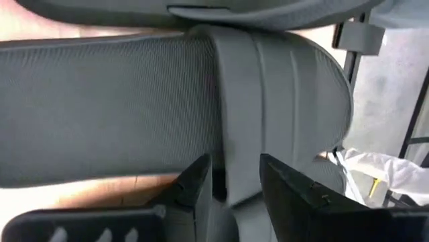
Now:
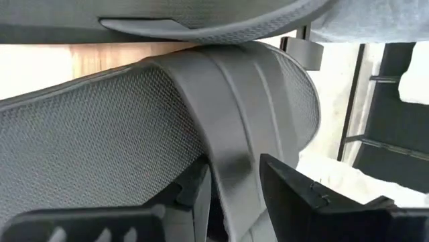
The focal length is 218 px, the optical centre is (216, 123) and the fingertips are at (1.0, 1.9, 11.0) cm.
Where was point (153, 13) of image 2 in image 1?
[212, 2]
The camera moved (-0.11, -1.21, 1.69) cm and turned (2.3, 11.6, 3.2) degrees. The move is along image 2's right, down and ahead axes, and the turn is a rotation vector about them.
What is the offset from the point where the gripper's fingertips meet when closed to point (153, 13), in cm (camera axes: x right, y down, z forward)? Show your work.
In image 1: (212, 2)
Lens distortion: small
Corrected for the turn = (212, 2) rotated by (-2.3, -11.6, -3.2) degrees = (161, 12)
Disparity in x = 161 - 153 = 8 px, too small to triangulate
Estimated depth ≈ 11.9 cm
Right of the camera = (x - centre x) × depth / focal length = (153 - 216) × 11.9 / 218 = -3.4 cm
Down from the camera = (y - centre y) × depth / focal length = (13 - 123) × 11.9 / 218 = -6.0 cm
Offset = (right, down, depth) - fingertips = (-3.4, -6.0, 11.9) - (1.0, 1.9, 11.0) = (-4.4, -7.9, 0.9) cm
If I closed now, would that point be between the fingertips? no
